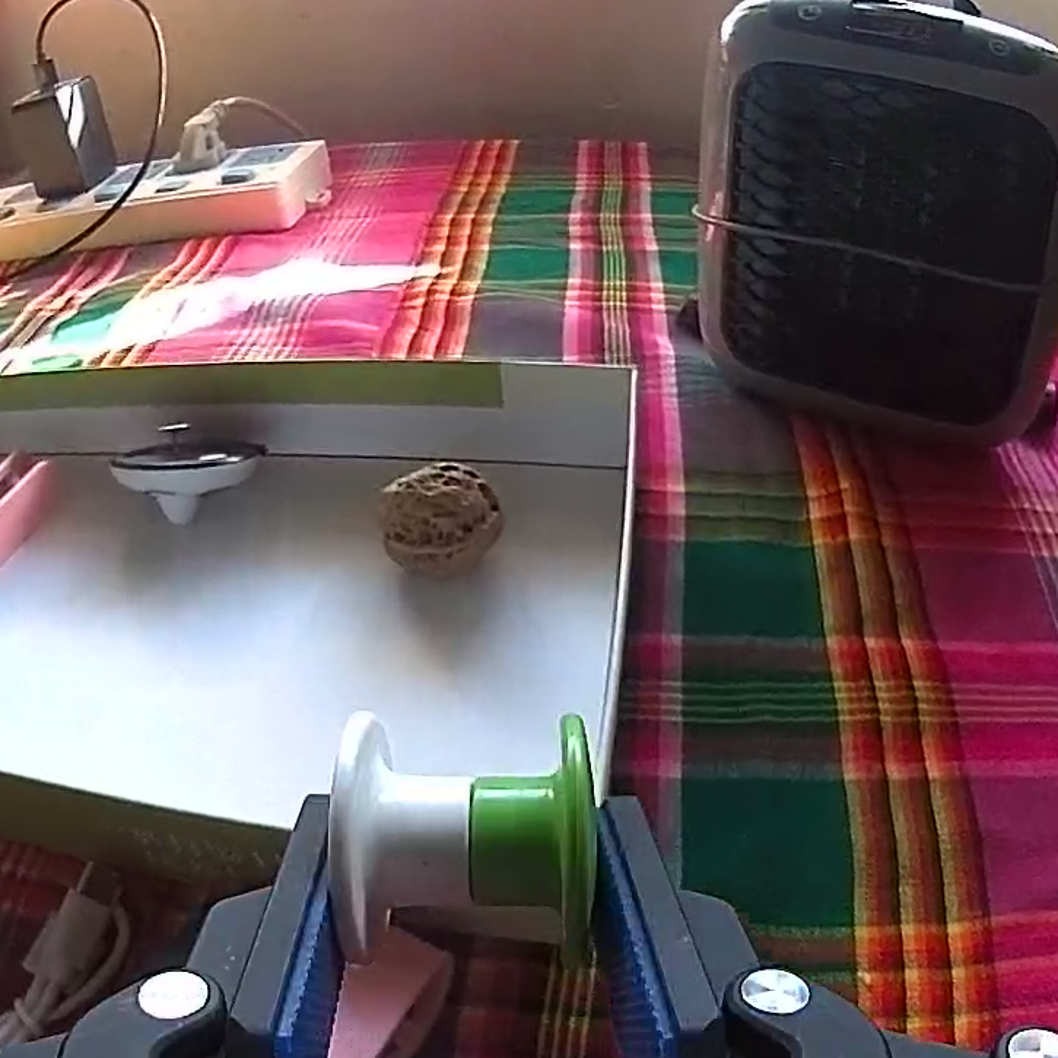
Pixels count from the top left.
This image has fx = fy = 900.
(1) Tell me how wide the walnut near (439, 517) is. No need to be exact.
Solution: roughly 3 cm
(2) Please tell me the depth of the power strip near (261, 187) as seen from the camera. No need to be exact.
Solution: About 41 cm from the camera.
(3) I'd like to know the distance between the walnut near (439, 517) and the power strip near (261, 187). No need to be exact.
Solution: Around 29 cm.
